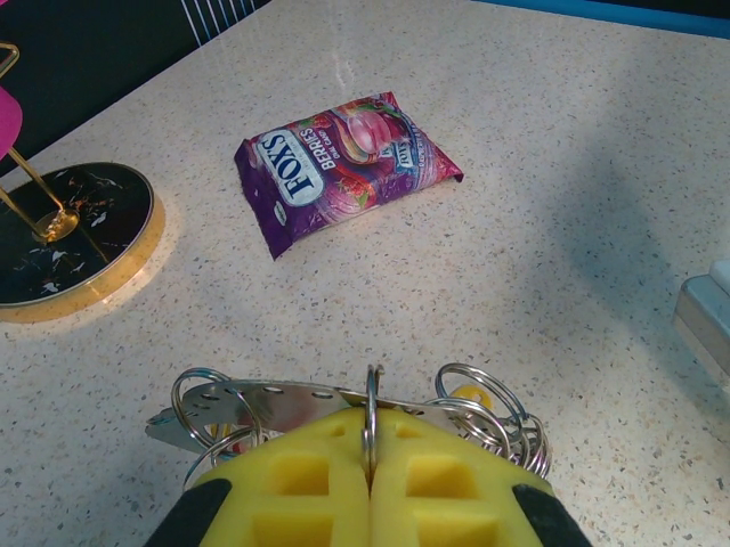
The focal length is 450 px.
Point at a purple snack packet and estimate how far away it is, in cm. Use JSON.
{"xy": [321, 170], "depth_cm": 34.7}
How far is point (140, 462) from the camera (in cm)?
25.0
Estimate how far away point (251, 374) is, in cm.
27.8
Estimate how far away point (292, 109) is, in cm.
45.5
